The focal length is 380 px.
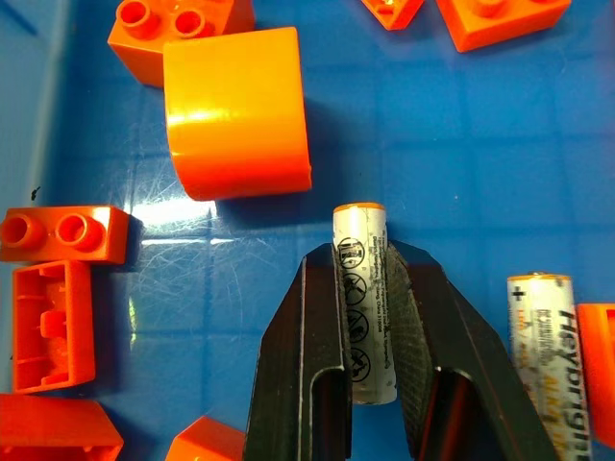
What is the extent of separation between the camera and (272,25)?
127 mm

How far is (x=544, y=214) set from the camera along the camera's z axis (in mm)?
108

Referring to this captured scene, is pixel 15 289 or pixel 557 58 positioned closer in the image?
pixel 15 289

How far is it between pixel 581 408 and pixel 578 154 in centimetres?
7.0

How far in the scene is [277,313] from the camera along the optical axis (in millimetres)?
73

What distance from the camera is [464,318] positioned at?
0.221ft

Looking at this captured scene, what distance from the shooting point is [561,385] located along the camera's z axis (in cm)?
9.0

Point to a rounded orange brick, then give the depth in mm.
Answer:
[237, 111], 87 mm

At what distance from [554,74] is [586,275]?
62 millimetres

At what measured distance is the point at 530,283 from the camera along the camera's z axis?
94 mm

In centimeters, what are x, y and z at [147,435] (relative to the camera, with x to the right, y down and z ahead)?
(-4.3, 5.7, 10.4)

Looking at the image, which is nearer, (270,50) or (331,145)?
(270,50)

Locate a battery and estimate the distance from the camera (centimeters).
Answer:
[364,298], 9.3 centimeters

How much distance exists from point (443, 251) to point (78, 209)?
0.103m

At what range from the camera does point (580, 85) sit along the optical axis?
0.378ft

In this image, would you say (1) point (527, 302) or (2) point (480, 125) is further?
(2) point (480, 125)

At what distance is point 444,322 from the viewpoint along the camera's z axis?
2.59 inches

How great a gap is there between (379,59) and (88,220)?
0.099 metres

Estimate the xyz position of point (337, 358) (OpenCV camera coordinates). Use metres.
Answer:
(0.005, 0.021, 0.061)
